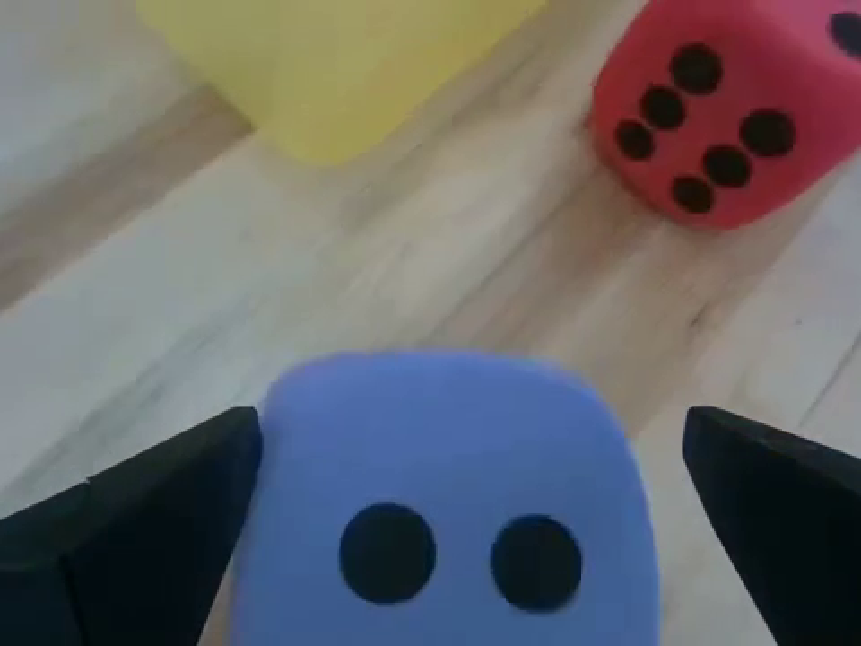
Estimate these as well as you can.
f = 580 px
**Question:** Shift the hand to face the purple die @ 442,494: how much over and up or down?
**Answer:** You'd go 0.7 centimeters left and 1.5 centimeters down.

**Question:** Estimate how far from the lens the purple die @ 442,494 is.
**Answer:** 11.6 centimeters or so.

